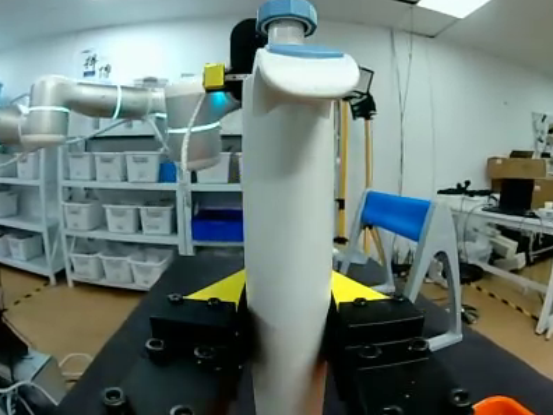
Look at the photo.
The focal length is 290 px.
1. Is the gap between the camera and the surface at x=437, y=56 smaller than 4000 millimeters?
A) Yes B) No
A) Yes
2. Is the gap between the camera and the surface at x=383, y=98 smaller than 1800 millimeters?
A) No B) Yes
A) No
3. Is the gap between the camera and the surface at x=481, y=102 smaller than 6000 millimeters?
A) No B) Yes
B) Yes
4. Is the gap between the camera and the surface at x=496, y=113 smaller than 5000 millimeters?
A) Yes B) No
A) Yes
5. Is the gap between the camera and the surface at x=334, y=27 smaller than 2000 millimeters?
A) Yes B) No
B) No
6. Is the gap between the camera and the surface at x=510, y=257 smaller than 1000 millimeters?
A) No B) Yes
A) No
